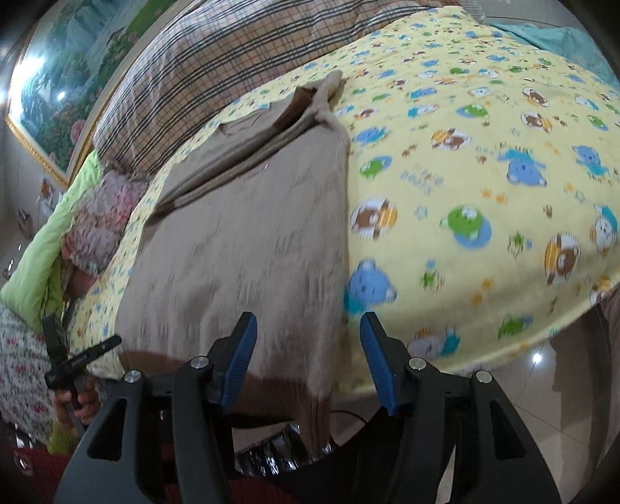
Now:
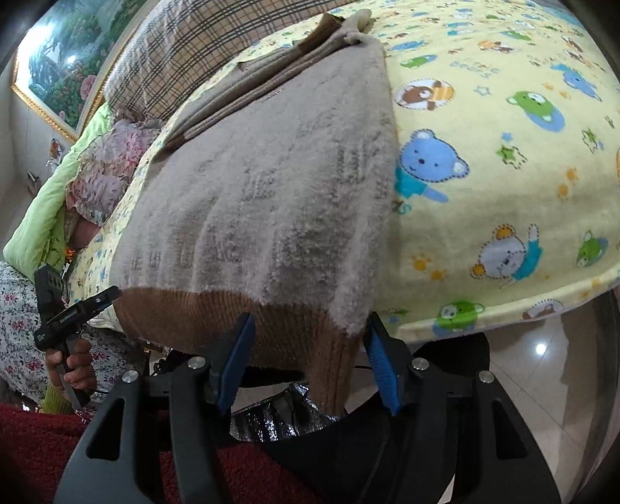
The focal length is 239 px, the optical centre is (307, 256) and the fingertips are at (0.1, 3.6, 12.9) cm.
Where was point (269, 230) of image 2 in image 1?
[259, 330]
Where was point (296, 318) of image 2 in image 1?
[284, 386]
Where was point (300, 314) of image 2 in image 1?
[287, 384]
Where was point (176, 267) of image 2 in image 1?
[186, 342]
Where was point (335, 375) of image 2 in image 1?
[315, 423]
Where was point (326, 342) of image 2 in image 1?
[306, 402]
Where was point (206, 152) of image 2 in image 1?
[198, 233]
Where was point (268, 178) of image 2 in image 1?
[256, 287]
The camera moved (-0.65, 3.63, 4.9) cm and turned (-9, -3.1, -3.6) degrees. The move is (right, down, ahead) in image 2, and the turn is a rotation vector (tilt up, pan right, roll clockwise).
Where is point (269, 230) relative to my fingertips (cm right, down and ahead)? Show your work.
In image 1: (259, 330)
Lens distortion: small
With the camera's turn undone = (259, 330) rotated by (9, 3.1, 3.6) degrees = (271, 287)
Disparity in y = 287 - 230 = 57 px
Pixels from centre = 287 - 256 = 31 px
Depth = (focal length * move down - pixels from centre * move ahead) / disparity = (239 * 3.63 - 31 * 4.9) / 57 = (867.57 - 151.9) / 57 = 715.67 / 57 = 12.6 cm
Right of the camera = (x - centre x) * depth / focal length = (269 - 307) * 12.6 / 239 = -2.0 cm
Down from the camera = (y - centre y) * depth / focal length = (230 - 256) * 12.6 / 239 = -1.4 cm
Offset = (right, down, depth) - fingertips = (-2.0, -1.4, 12.6) - (0.1, 3.6, 12.9) = (-2.1, -5.0, -0.3) cm
Between the fingers? no
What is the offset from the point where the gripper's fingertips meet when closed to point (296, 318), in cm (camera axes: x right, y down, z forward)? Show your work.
In image 1: (284, 386)
Lens distortion: too large to triangulate
Depth ~ 11.9 cm
Right of the camera = (x - centre x) * depth / focal length = (296 - 307) * 11.9 / 239 = -0.5 cm
Down from the camera = (y - centre y) * depth / focal length = (318 - 256) * 11.9 / 239 = 3.1 cm
Offset = (right, down, depth) - fingertips = (-0.5, 3.1, 11.9) - (0.1, 3.6, 12.9) = (-0.6, -0.5, -1.0) cm
Between the fingers? yes
